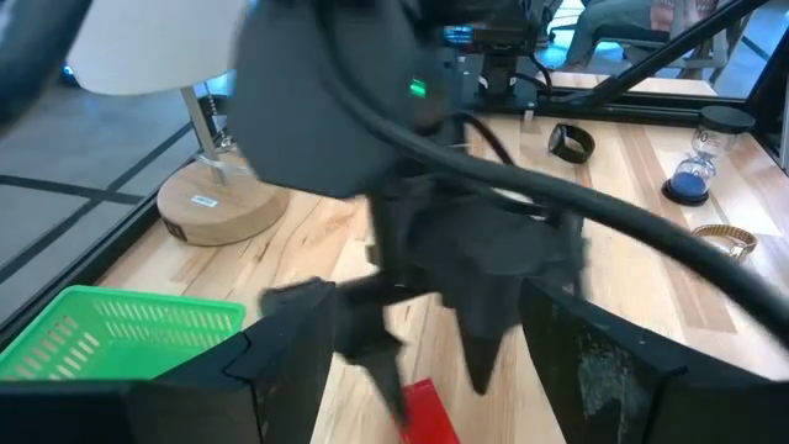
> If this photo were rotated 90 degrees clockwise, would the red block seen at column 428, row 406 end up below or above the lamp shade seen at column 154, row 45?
Below
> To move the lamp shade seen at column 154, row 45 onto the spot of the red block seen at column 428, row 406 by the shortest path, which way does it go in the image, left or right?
Right
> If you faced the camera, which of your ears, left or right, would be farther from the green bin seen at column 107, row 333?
Left
